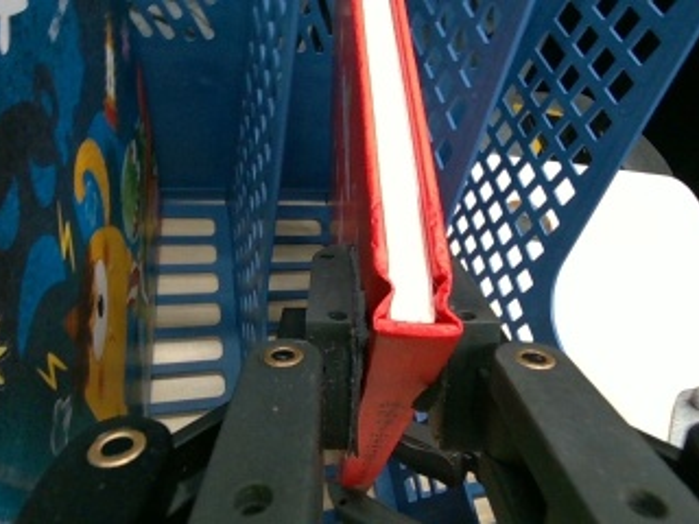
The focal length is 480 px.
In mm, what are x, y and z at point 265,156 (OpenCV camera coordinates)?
(-37, -46, 205)

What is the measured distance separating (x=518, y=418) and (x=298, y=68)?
0.264m

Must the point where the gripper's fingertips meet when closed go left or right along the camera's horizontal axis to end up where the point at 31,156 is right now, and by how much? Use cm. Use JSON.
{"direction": "left", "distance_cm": 8.4}

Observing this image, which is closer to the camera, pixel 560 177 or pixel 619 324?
pixel 560 177

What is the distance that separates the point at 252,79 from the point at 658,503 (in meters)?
0.241

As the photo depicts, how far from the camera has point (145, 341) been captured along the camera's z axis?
0.858 feet

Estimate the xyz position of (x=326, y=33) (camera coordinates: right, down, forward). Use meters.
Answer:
(-0.013, -0.128, 0.264)

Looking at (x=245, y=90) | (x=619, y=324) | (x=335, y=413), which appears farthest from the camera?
(x=619, y=324)

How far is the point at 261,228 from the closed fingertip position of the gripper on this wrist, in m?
0.123

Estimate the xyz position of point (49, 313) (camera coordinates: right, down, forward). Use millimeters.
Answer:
(-78, 13, 121)

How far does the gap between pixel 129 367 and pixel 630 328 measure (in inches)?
15.40

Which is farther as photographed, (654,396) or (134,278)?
(654,396)

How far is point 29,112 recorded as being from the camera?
0.111 meters

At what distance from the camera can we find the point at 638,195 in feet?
1.698

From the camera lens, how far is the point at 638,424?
35.8 cm

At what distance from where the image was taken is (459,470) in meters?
0.180

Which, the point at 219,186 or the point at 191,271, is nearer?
the point at 191,271

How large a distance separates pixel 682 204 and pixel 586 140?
0.378 m

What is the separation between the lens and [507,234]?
31.9 cm

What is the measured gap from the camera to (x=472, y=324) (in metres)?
0.081

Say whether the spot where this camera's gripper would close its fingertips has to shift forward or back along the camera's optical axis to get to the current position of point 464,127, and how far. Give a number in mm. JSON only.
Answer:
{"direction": "forward", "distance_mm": 92}

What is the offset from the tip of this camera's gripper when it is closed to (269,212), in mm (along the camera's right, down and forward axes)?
(-42, -28, 88)

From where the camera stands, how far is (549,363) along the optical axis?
0.245 feet

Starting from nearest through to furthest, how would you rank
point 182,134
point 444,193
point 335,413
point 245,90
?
point 335,413 → point 444,193 → point 245,90 → point 182,134

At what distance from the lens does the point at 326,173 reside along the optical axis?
0.366 metres

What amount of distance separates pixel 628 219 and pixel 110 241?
0.488 metres

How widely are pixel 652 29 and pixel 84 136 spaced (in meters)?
0.236
